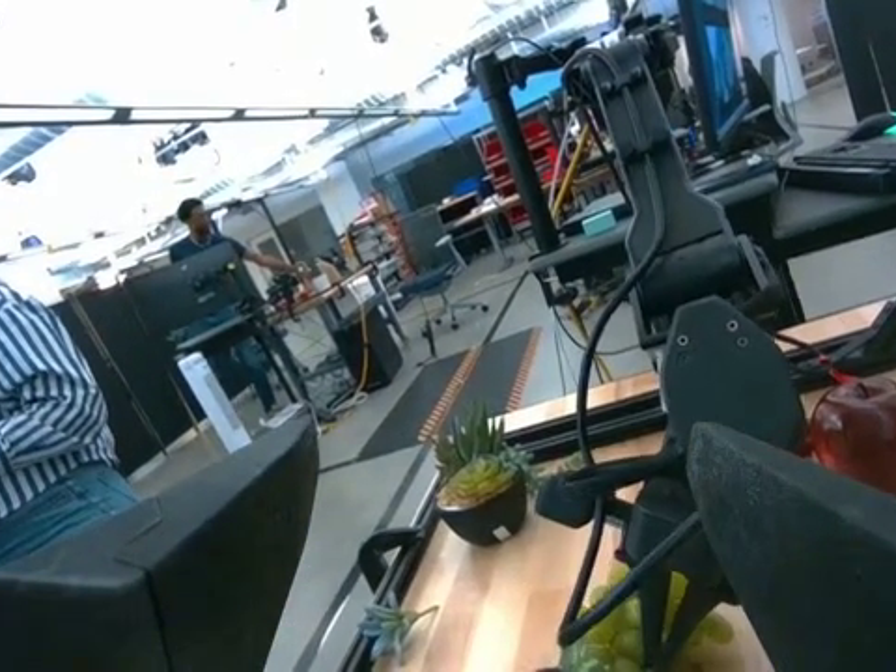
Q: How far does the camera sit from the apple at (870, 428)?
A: I'd estimate 0.430 m.
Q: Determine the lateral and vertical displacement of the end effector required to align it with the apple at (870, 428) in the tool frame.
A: Go 0.290 m to the right and 0.150 m down.
